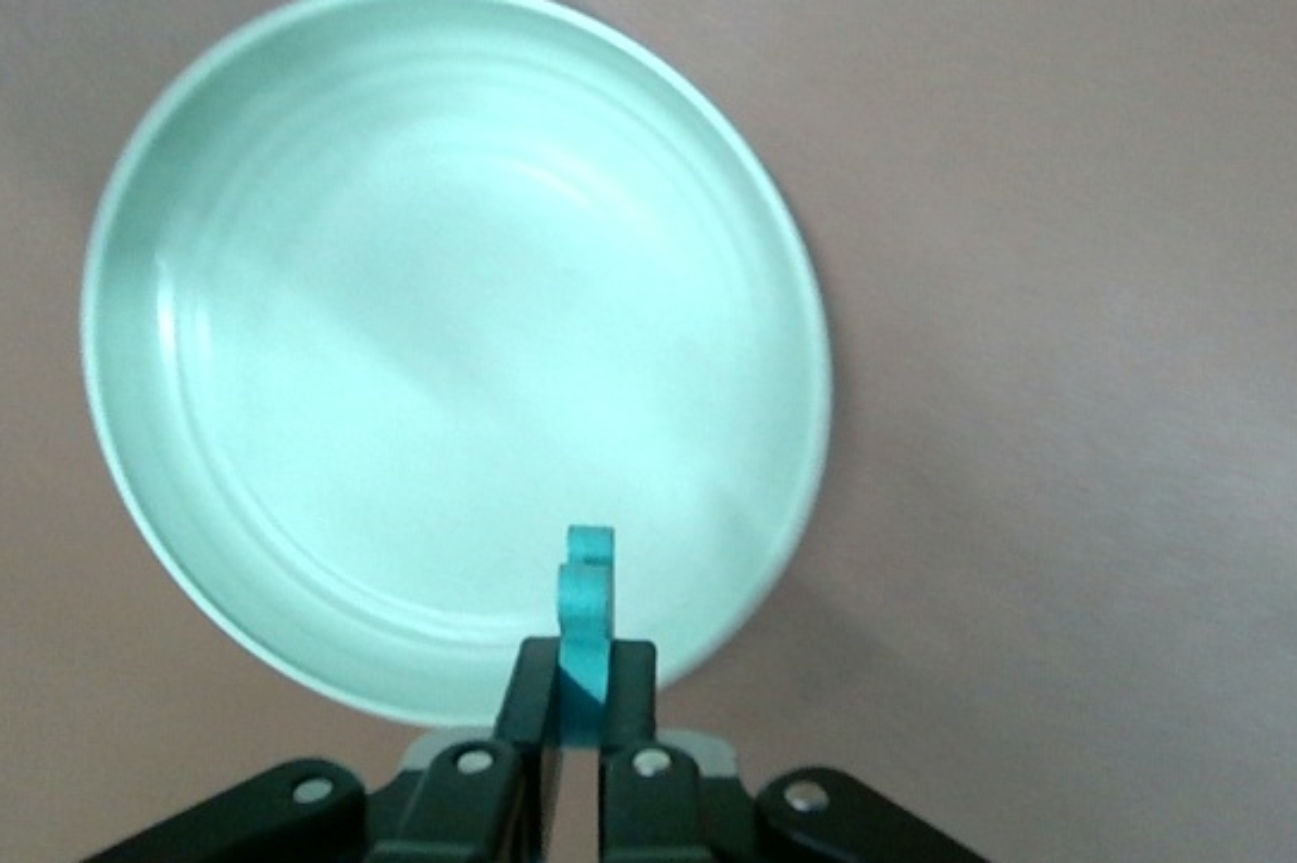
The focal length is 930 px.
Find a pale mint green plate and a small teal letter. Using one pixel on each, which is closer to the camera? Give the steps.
Pale mint green plate: pixel (447, 339), depth ≈ 26.1 cm
Small teal letter: pixel (587, 601), depth ≈ 14.6 cm
Depths: 14.6 < 26.1
Closer: small teal letter
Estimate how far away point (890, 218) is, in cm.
24.8
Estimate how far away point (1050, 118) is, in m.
0.238
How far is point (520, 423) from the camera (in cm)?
26.4
